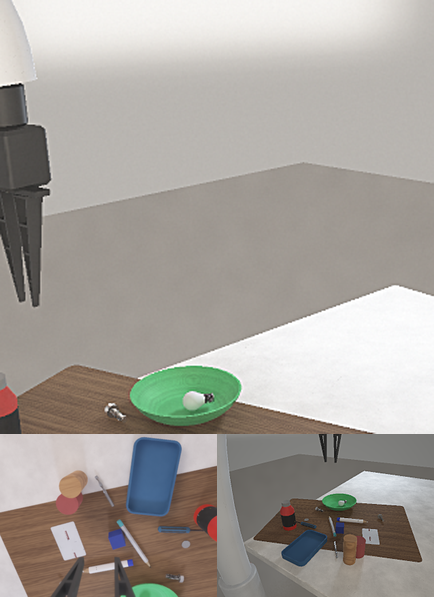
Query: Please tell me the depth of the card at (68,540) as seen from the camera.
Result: Roughly 431mm.
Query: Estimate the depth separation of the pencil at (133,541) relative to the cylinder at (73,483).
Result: 111mm.
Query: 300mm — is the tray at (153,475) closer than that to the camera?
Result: No
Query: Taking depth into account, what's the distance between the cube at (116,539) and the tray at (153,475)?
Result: They're about 147mm apart.
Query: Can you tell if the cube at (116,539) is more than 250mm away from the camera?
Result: Yes
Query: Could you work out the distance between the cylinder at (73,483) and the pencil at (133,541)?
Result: About 190mm, straight-line.
